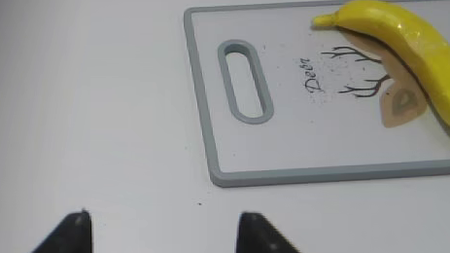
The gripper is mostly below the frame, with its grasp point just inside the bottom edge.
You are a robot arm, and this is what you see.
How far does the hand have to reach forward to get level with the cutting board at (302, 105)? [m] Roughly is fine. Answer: roughly 0.32 m
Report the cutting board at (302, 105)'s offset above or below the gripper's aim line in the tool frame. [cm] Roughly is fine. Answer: down: 7 cm
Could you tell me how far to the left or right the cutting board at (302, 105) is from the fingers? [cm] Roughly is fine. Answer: right: 13 cm
